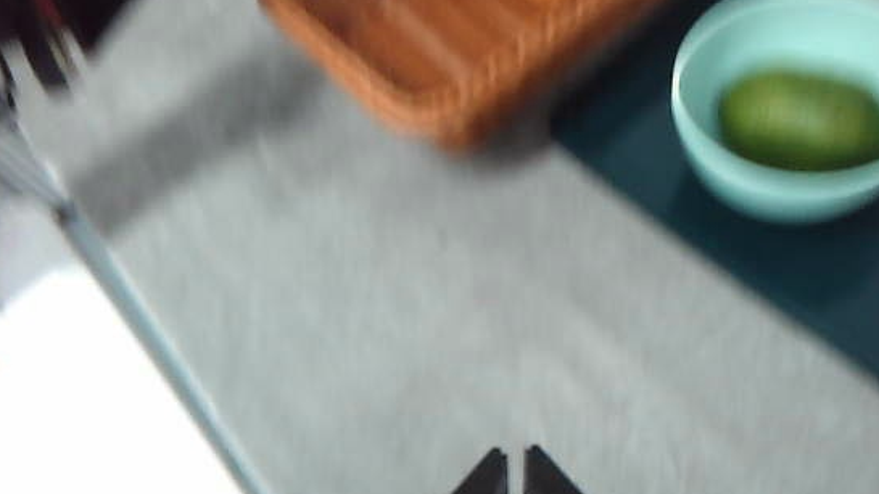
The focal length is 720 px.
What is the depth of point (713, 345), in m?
0.350
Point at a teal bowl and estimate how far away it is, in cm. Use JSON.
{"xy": [841, 26], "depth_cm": 36.9}
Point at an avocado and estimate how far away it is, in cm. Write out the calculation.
Location: (794, 121)
Edge pixels: (808, 73), (808, 169)
Size in pixels = 169 - 73 = 96 px
Actual size: about 4.6 cm
Depth = focal length * actual size / size in pixels = 720 * 4.6 / 96 = 34.5 cm
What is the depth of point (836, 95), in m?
0.338
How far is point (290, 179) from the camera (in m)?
0.452
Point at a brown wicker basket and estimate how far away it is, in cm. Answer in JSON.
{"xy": [440, 53], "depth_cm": 46.6}
